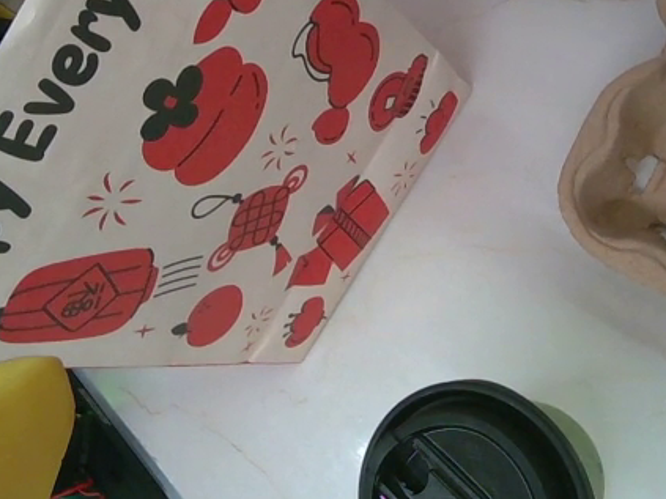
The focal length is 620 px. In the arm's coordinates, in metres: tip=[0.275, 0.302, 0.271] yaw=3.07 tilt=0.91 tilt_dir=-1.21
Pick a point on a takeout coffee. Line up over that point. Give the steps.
Takeout coffee: pixel (481, 476)
Going straight down, the gripper lands at: (618, 385)
Offset right in the picture: about -0.032 m
Offset up in the picture: about -0.030 m
Picture right, in the arm's axes = (cos(yaw), sin(yaw)) = (cos(3.07), sin(3.07)) = (-0.997, 0.072)
Picture up, in the arm's axes = (-sin(yaw), cos(yaw)) = (-0.072, -0.997)
Move = offset right * picture right + offset up * picture up = -0.032 * (-0.997, 0.072) + (-0.030) * (-0.072, -0.997) = (0.034, 0.028) m
New position = tip + move = (0.275, 0.302) + (0.034, 0.028) = (0.309, 0.330) m
Length of the move = sqrt(0.034^2 + 0.028^2) = 0.044 m
Lined up already (within 0.02 m)? 0.044 >= 0.02, so no
